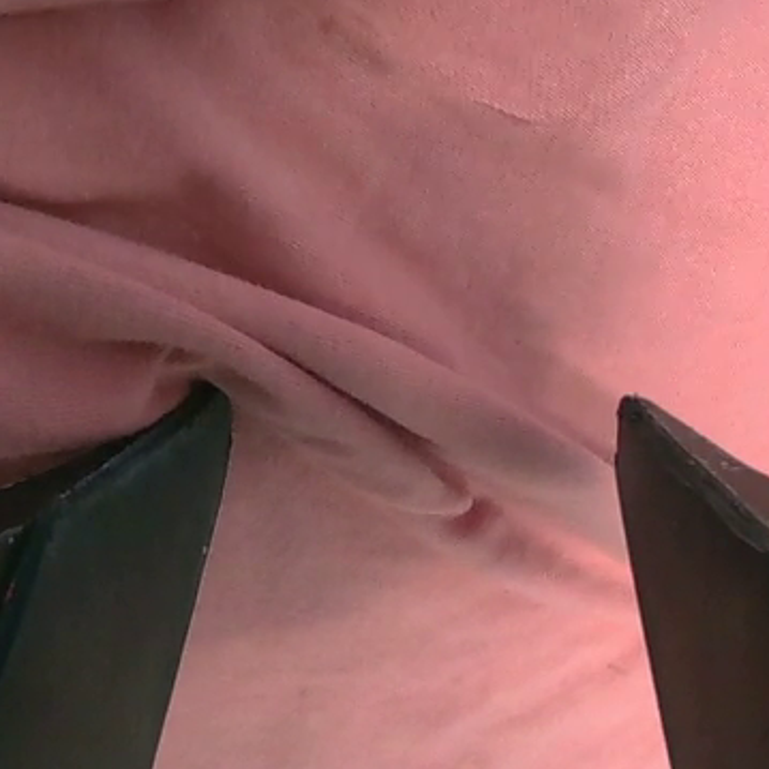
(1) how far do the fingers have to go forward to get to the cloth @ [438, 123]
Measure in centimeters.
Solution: About 3.9 cm, forward only.
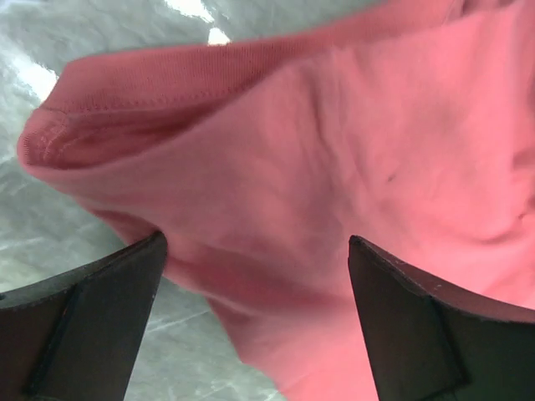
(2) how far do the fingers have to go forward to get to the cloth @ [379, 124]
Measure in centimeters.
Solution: About 4.7 cm, forward only.
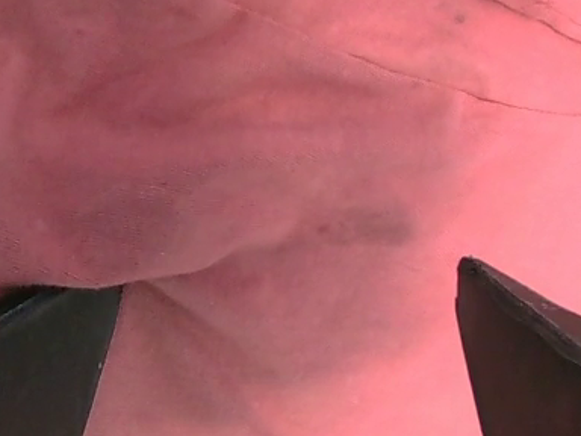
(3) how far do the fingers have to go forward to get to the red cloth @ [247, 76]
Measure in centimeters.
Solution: About 3.4 cm, forward only.
